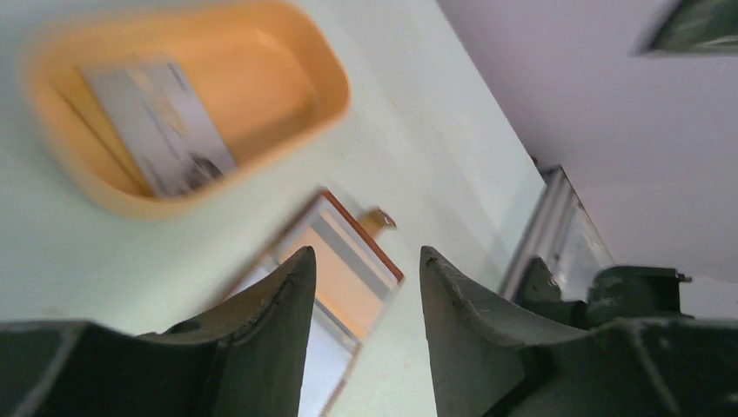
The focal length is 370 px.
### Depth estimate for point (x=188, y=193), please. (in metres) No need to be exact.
0.23 m

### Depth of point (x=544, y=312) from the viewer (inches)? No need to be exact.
15 in

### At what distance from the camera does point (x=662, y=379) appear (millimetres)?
31 mm

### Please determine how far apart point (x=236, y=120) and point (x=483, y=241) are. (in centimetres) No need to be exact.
29 cm

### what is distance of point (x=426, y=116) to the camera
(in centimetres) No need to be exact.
42 cm

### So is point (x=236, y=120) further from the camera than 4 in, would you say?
yes

